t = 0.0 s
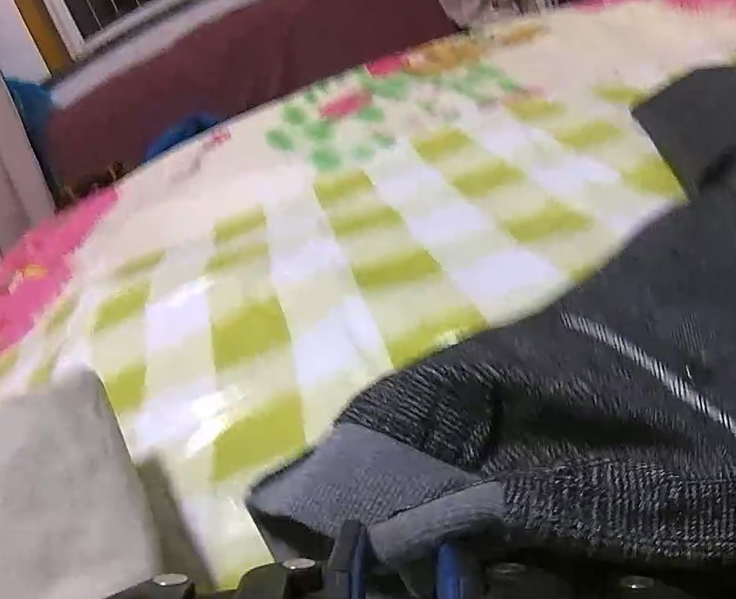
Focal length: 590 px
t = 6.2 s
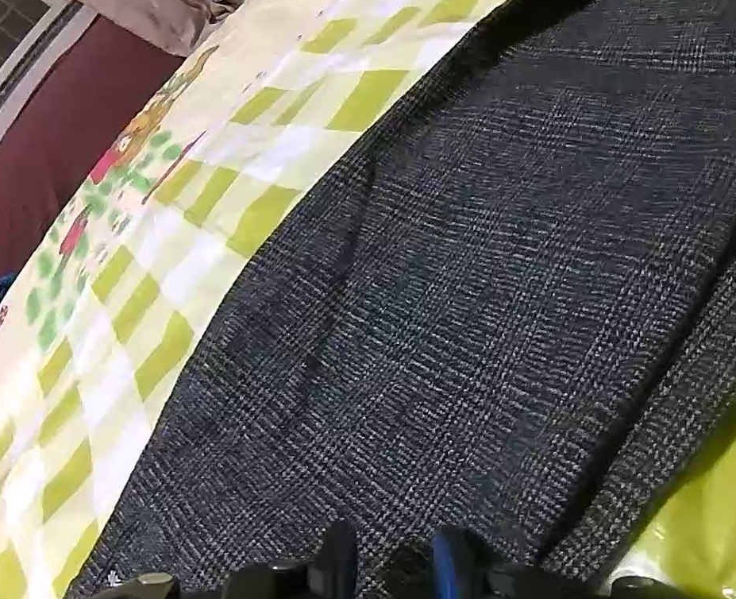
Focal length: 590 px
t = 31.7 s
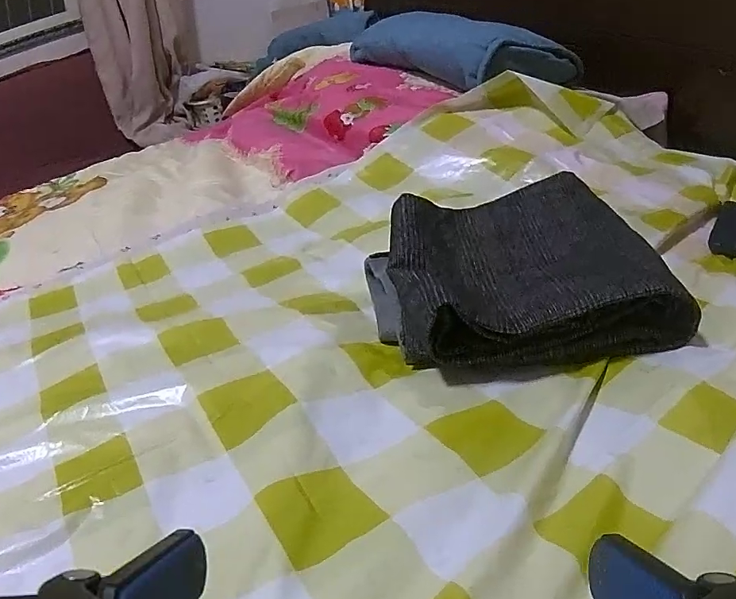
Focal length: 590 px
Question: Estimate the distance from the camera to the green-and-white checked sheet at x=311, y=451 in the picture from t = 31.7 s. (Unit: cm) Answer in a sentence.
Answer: It's roughly 33.2 cm from the lens.

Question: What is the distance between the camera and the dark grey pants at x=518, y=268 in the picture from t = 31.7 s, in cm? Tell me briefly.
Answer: Maybe 44.9 cm.

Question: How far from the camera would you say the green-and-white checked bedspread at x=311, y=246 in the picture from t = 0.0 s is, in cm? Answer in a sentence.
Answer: I'd say 47.7 cm.

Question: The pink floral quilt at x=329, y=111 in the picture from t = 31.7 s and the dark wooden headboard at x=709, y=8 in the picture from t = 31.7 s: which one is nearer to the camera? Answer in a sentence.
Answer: The closer one is the dark wooden headboard.

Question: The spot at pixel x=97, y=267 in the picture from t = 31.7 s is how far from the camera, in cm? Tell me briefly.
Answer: Roughly 65.7 cm from the viewpoint.

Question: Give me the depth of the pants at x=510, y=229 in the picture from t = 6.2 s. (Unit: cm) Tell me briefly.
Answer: Approximately 21.7 cm.

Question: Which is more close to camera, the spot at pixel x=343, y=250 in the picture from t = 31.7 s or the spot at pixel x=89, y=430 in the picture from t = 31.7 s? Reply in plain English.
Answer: Looks like the spot at pixel x=89, y=430 in the picture from t = 31.7 s.

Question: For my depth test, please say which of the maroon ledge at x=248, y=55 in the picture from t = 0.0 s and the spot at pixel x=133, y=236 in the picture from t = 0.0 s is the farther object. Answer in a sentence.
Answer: The more distant is the maroon ledge at x=248, y=55 in the picture from t = 0.0 s.

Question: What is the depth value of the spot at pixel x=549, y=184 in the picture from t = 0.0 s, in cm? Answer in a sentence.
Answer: The spot at pixel x=549, y=184 in the picture from t = 0.0 s sits about 44.8 cm away.

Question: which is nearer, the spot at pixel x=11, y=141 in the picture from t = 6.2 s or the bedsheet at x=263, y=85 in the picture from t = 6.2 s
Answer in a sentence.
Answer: The bedsheet at x=263, y=85 in the picture from t = 6.2 s is closer to the camera.

